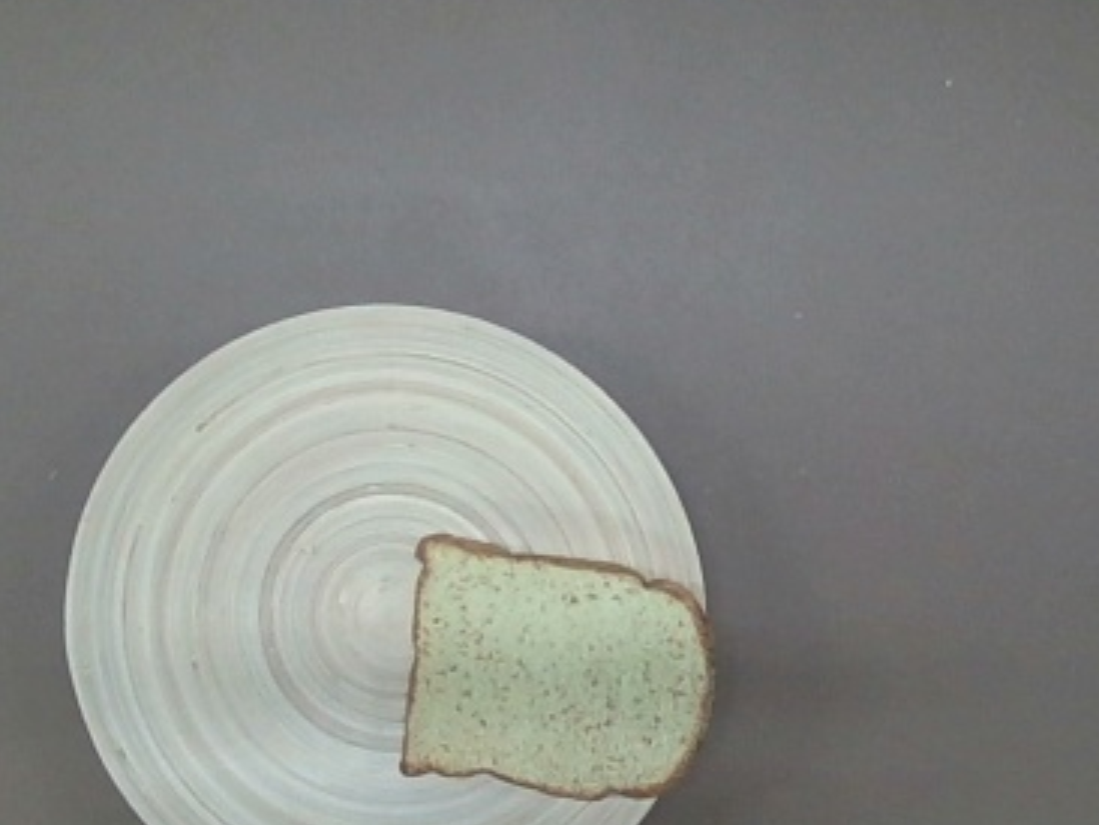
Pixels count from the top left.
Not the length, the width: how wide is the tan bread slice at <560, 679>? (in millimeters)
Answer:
around 139 millimeters
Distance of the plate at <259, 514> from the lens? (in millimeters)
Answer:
around 557 millimeters
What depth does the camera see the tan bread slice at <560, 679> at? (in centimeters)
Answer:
around 53.9 centimeters
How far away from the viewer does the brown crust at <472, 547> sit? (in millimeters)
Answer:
around 548 millimeters
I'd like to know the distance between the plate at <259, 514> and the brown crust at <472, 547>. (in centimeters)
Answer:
around 10.4 centimeters
